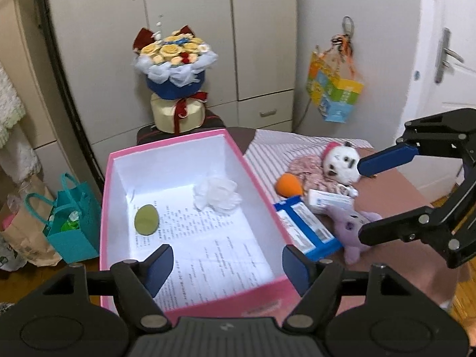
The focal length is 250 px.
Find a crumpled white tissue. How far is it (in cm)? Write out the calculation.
Location: (217, 194)
Edges: (215, 212), (219, 176)
Apparent size = sqrt((219 - 215)**2 + (212 - 176)**2) = 36 px
True size ~ 6.0 cm
Distance = focal length * true size / apparent size = 250 * 6.0 / 36 = 41.7 cm
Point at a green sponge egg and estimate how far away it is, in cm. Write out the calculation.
Location: (146, 219)
Edges: (146, 204), (146, 235)
Apparent size = 235 - 204 = 31 px
True size ~ 5.0 cm
Distance = focal length * true size / apparent size = 250 * 5.0 / 31 = 40.3 cm
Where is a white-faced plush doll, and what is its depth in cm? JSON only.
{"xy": [339, 162], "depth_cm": 41.6}
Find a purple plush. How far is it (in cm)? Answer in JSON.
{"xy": [352, 225], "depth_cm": 34.3}
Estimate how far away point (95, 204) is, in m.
1.015
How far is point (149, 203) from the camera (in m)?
0.441
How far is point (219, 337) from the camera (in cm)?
5.3
